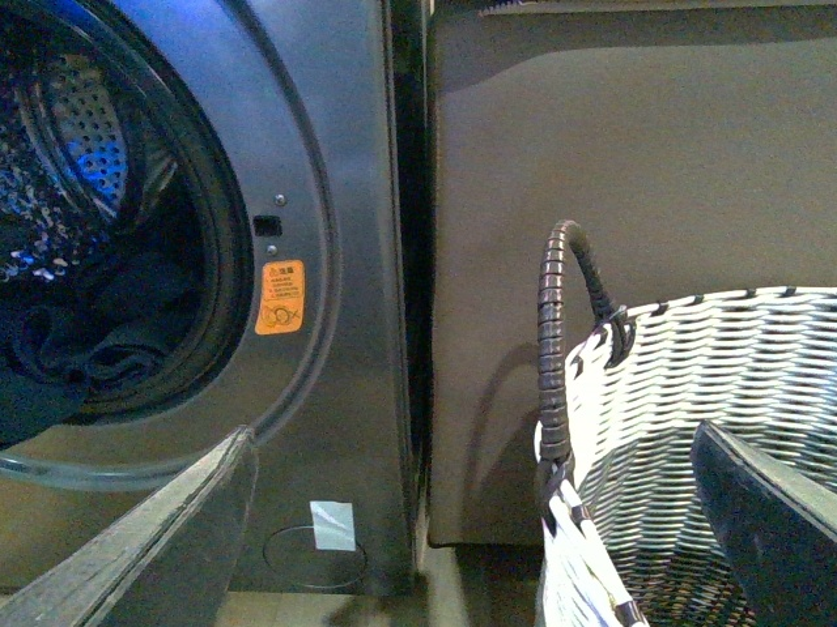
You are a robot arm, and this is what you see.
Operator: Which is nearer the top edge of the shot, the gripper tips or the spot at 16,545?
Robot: The gripper tips.
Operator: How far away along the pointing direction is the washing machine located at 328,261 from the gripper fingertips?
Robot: 26.6cm.
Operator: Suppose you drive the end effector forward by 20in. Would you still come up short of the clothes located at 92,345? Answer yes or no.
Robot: No.
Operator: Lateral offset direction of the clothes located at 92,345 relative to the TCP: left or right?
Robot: Left.
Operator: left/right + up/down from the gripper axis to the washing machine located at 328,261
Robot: Left: 7.3cm; down: 8.1cm.
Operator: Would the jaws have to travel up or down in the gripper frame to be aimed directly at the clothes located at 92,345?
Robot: Down.
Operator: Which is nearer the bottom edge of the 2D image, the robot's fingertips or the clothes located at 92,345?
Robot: The robot's fingertips.
